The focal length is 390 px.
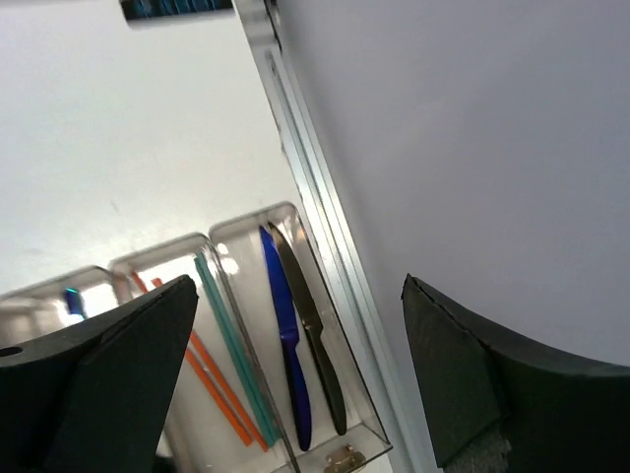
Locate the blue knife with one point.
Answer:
(287,326)

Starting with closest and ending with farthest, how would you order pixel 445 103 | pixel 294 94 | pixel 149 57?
pixel 445 103 → pixel 149 57 → pixel 294 94

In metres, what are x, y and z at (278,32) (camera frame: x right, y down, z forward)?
(-0.043, -0.242, 0.440)

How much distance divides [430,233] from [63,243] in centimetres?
31.5

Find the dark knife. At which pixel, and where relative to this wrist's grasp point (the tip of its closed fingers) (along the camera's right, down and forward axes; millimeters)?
(317, 336), offset (8, 76, 232)

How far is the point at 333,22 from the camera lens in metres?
0.352

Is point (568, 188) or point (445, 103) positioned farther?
point (445, 103)

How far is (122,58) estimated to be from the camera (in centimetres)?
37.1

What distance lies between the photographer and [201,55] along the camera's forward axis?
39.3cm

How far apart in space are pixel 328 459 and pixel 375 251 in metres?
0.201

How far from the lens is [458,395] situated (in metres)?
0.095

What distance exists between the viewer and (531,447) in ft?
0.216

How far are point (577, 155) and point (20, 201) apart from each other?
411 millimetres

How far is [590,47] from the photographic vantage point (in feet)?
0.544

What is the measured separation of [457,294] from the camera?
299 mm

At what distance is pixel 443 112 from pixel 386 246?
0.150 metres

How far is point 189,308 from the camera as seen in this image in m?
0.143

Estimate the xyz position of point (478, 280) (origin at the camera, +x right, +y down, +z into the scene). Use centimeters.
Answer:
(11.6, 2.7, 27.3)

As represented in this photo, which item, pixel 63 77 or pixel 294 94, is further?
pixel 294 94

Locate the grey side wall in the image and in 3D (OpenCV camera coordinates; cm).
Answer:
(472,129), at (9.8, -7.0, 23.8)
